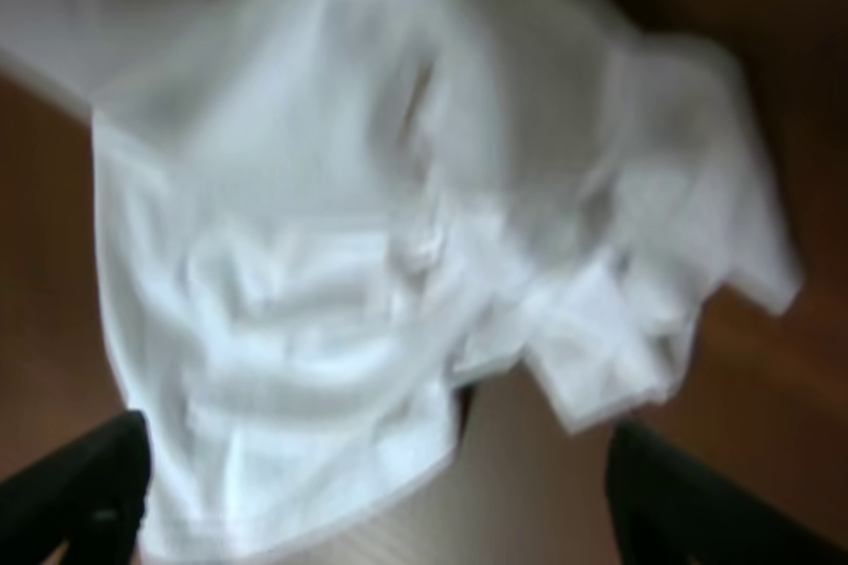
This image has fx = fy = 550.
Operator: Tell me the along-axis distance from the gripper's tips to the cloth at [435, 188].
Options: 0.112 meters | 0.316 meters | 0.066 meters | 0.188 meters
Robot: 0.188 meters
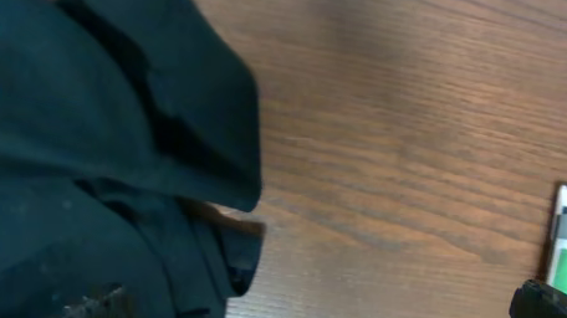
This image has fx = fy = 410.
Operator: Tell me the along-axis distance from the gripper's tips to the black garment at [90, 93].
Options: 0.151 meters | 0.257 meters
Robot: 0.151 meters
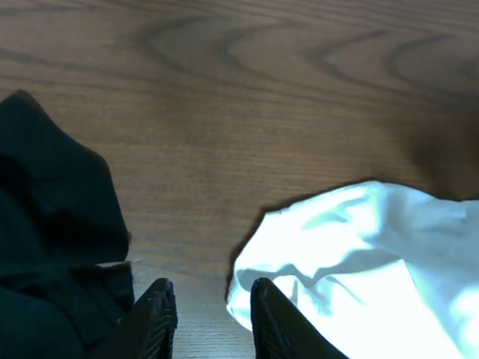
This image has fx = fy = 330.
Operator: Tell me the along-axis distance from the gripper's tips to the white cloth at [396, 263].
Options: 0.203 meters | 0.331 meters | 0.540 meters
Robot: 0.203 meters
